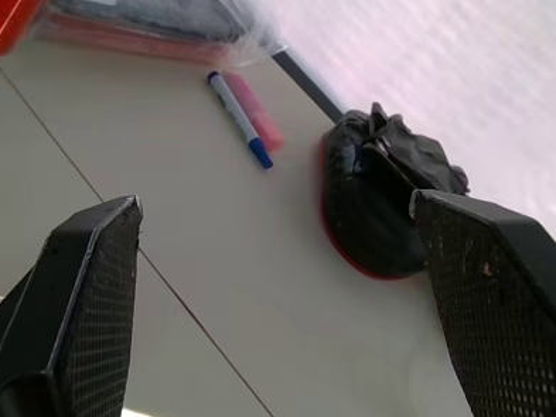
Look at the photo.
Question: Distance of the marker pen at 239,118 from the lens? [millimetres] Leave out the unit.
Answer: 560

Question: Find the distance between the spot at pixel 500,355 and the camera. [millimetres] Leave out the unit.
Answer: 76

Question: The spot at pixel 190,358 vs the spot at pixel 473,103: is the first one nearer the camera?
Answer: yes

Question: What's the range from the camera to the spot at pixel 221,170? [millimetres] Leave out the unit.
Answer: 497

